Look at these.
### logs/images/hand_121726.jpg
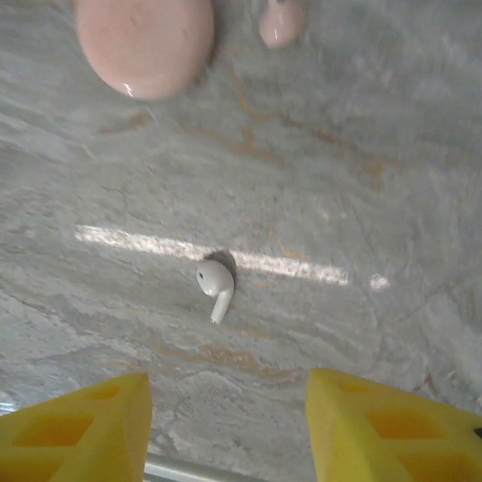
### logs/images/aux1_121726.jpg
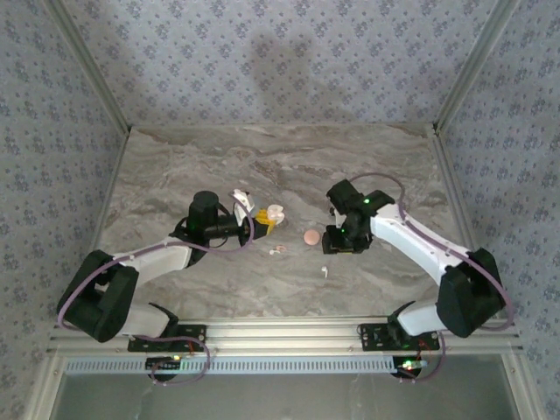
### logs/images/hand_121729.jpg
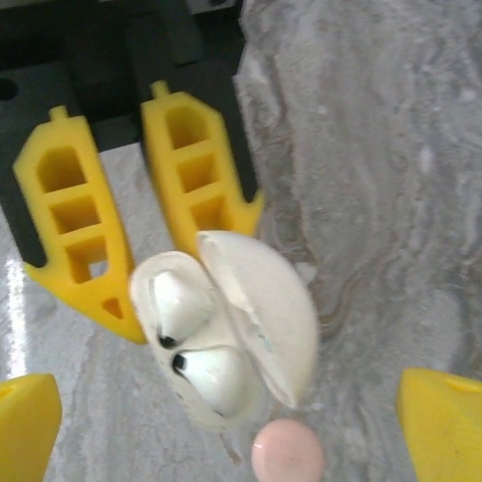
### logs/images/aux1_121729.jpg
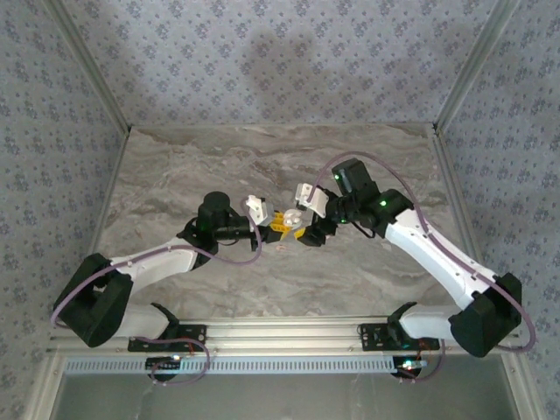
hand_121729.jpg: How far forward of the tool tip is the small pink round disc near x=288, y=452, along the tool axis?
10.6 cm
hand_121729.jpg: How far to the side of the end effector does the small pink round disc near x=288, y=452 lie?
Right: 4.2 cm
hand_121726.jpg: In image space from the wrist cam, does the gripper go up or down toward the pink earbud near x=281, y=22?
Up
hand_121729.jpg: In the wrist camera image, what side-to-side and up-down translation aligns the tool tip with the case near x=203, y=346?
Left: 0.6 cm, up: 0.7 cm
